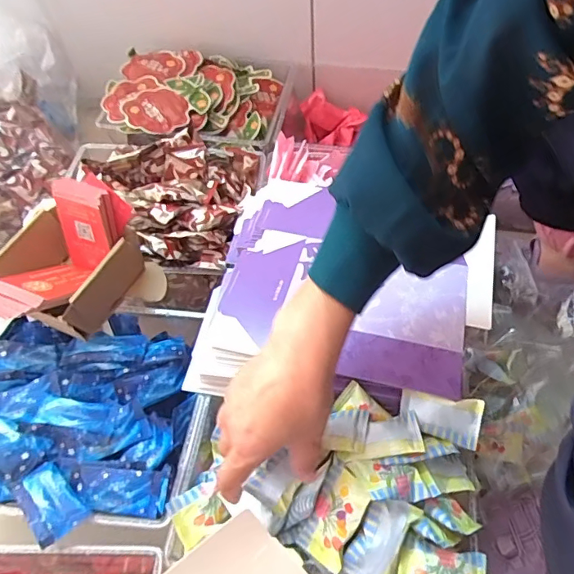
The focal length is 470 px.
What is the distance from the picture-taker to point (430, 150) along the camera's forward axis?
0.297 metres

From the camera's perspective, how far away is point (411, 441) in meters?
0.383

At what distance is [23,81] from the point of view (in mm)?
744

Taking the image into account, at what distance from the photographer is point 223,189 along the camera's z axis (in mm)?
640

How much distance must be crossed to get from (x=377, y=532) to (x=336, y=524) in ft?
0.104

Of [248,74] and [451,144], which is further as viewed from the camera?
[248,74]

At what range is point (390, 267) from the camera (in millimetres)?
334

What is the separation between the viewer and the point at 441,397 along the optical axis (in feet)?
1.311

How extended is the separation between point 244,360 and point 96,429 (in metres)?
0.150

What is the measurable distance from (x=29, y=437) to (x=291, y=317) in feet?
0.918

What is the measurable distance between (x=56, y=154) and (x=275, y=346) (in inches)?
22.89

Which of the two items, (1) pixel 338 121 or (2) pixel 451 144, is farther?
(1) pixel 338 121

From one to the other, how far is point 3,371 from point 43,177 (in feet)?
1.165

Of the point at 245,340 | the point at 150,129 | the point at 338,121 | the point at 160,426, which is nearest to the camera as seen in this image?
the point at 245,340

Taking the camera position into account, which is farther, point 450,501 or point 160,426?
point 160,426

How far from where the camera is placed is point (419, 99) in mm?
285

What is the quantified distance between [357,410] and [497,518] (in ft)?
0.650

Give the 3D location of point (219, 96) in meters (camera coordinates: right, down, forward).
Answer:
(-0.098, -0.286, 0.712)

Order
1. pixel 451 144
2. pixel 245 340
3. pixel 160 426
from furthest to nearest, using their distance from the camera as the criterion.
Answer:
pixel 160 426 → pixel 245 340 → pixel 451 144

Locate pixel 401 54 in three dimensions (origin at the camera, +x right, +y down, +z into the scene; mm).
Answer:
(210, -422, 823)

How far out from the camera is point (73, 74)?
89.0 centimetres

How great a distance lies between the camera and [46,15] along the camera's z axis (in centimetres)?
78.3

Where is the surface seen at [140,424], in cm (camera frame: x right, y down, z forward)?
(-13.6, 13.0, 47.3)
